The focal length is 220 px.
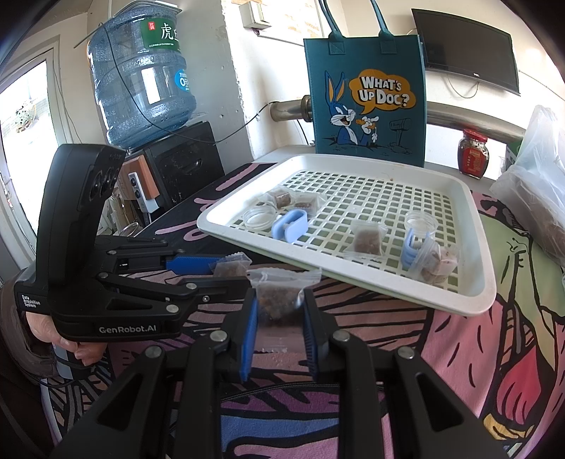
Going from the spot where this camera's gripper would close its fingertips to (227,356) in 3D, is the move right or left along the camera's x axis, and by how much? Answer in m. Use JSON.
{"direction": "left", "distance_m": 0.021}

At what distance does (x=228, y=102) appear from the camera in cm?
48.6

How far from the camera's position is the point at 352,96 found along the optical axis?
369mm

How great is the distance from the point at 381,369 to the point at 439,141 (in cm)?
162.1

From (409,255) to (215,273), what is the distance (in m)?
0.168

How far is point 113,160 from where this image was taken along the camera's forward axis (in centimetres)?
11.0

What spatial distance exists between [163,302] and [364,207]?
24.1 centimetres

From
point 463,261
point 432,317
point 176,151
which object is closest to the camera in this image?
point 432,317

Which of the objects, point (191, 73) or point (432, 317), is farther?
point (191, 73)

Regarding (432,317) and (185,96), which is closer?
(432,317)

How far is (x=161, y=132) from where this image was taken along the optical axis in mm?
411

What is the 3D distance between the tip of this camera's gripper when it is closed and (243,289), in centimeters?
4.0

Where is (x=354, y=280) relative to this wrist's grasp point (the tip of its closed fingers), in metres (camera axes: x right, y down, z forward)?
(0.051, -0.007, 0.015)

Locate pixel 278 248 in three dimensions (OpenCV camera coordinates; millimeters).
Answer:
(-2, 8, 178)

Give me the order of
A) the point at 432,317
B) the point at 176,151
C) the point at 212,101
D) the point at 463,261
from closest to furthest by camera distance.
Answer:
the point at 432,317 < the point at 463,261 < the point at 176,151 < the point at 212,101

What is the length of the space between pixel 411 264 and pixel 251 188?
0.235 m

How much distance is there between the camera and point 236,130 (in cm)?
53.0

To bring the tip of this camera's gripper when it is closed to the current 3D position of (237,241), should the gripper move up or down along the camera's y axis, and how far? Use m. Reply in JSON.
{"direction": "up", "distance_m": 0.033}

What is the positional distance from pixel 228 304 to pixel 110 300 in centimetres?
11.2

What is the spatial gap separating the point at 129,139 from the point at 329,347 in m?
0.544

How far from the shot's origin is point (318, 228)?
0.237 metres

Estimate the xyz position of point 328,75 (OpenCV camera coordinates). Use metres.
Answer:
(0.104, -0.350, 0.361)

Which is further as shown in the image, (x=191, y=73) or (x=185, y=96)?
(x=191, y=73)

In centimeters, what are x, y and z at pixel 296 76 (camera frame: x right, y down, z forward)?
(6.0, -57.9, 61.7)

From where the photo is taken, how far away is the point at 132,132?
36.0 centimetres

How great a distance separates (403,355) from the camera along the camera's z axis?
6.2 cm

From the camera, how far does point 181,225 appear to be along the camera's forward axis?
12.40 inches
